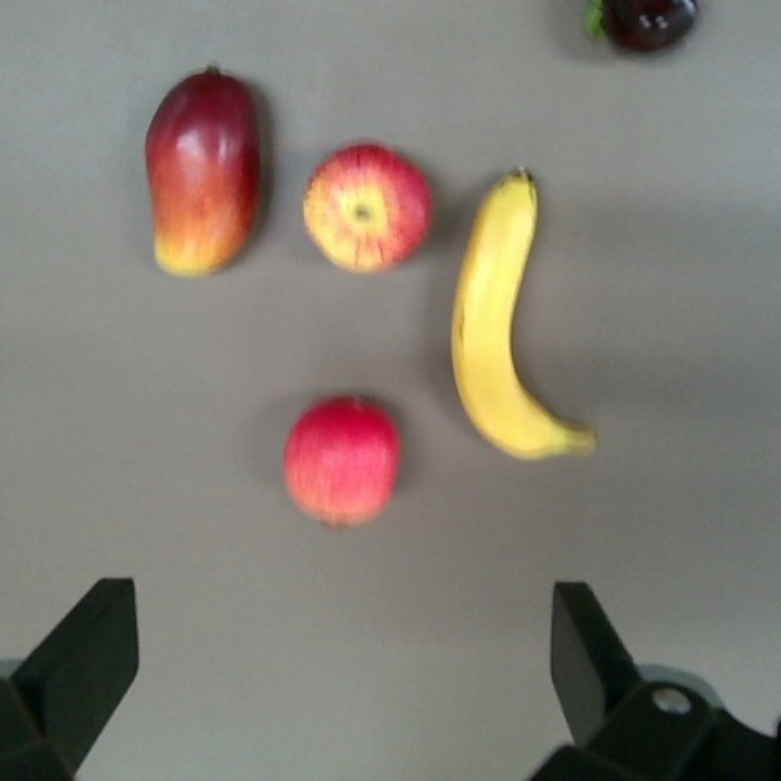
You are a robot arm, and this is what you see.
- To move the view from the apple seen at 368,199 over to the elongated dark red fruit seen at 202,148, should the frame pan right or left?
- Left.
- Suppose a straight sweep across the picture passes the banana and then the elongated dark red fruit seen at 202,148. Does it end on the left or right side?
- Left.
- Scanning the image column by column from right to left, which do you reach first, the apple or the banana?
- The banana.
